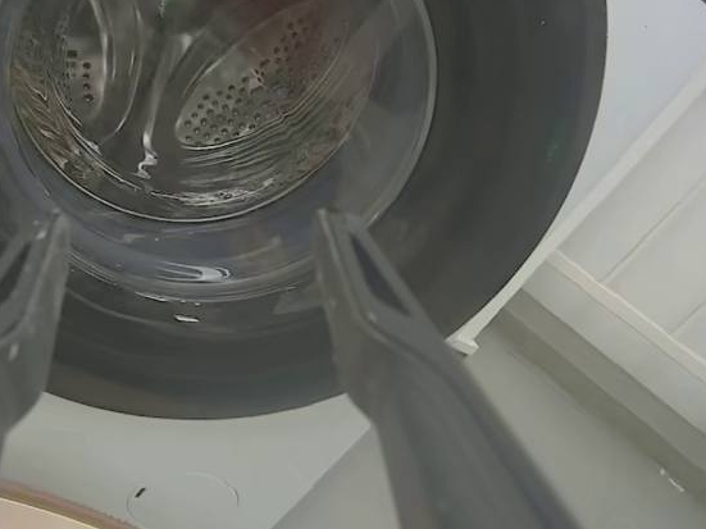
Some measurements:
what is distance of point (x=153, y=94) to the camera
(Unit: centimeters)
44.8

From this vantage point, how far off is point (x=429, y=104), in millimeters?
439

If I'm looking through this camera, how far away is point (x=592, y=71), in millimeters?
418

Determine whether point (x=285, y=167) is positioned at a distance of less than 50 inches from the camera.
Yes.

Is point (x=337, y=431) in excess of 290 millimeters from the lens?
Yes.

